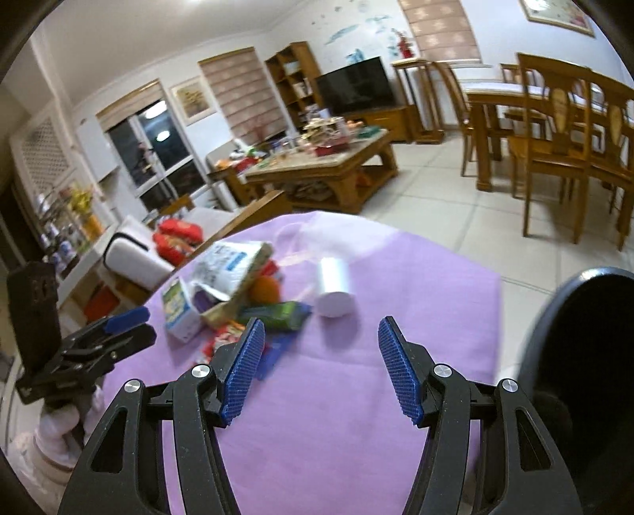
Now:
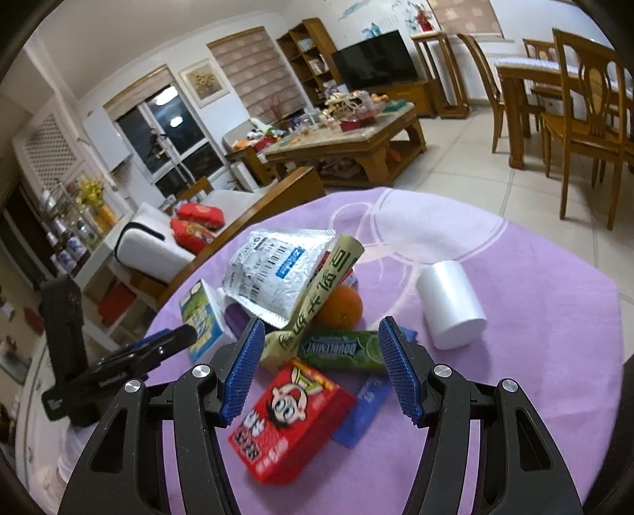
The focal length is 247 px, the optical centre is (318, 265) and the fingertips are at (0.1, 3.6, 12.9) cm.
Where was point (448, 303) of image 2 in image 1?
[322, 280]
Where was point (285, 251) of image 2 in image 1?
[234, 255]
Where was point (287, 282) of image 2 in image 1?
[232, 273]
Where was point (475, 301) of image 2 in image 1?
[344, 280]
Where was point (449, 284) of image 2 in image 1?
[327, 269]
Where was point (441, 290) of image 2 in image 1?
[321, 273]
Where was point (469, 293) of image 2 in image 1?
[340, 275]
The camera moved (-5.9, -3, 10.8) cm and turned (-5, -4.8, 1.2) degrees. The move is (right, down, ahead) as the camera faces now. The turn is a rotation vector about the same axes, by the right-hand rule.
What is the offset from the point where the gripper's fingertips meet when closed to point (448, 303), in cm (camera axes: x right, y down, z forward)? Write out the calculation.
Match in image 1: (322, 280)
Lens distortion: too large to triangulate
Depth ≈ 14.7 cm
Right of the camera ≈ 8.7 cm
Down from the camera ≈ 2.5 cm
Offset = (right, down, depth) − fingertips = (8.7, 2.5, 14.7) − (0.1, 3.6, 12.9) = (8.6, -1.1, 1.8) cm
If I closed now, would that point be between the fingertips? no
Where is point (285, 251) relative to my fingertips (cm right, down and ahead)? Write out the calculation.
Match in image 1: (234, 255)
Lens distortion: too large to triangulate
Depth ≈ 22.2 cm
Right of the camera = (x − centre x) × depth / focal length = (285 − 318) × 22.2 / 247 = -3.0 cm
Down from the camera = (y − centre y) × depth / focal length = (251 − 265) × 22.2 / 247 = -1.3 cm
Offset = (right, down, depth) − fingertips = (-3.0, -1.3, 22.2) − (0.1, 3.6, 12.9) = (-3.1, -4.9, 9.3) cm
If I closed now, would that point be between the fingertips? no
